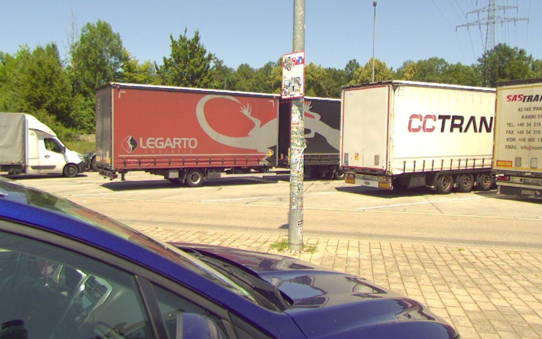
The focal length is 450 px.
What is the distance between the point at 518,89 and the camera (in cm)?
1617

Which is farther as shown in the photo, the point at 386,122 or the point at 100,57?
the point at 100,57

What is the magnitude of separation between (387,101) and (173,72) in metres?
30.5

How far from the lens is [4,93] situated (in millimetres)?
36905

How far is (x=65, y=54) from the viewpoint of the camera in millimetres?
43998

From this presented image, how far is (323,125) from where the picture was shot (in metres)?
22.9

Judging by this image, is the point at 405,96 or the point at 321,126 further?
the point at 321,126

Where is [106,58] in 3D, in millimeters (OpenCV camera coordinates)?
(-14949, -9652, 39888)

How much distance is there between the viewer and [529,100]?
15.9 metres

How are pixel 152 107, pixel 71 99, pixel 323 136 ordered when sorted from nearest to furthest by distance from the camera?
pixel 152 107 < pixel 323 136 < pixel 71 99

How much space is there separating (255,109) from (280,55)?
1391 centimetres

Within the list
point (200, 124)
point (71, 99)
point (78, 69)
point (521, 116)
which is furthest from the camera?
point (78, 69)

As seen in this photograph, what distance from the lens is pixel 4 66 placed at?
42166 mm

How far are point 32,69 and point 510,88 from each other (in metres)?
34.1

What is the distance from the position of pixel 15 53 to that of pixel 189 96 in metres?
32.4

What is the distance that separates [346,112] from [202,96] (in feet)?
19.6

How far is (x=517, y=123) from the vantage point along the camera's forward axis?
16.2 meters

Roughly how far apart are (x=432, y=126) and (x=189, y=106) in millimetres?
9547

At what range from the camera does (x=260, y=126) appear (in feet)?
68.0

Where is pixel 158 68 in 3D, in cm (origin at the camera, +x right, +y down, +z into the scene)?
(-1131, -969, 4461)

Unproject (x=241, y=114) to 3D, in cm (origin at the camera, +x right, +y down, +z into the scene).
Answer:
(-133, -234, 2008)

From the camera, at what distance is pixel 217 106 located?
63.6 feet
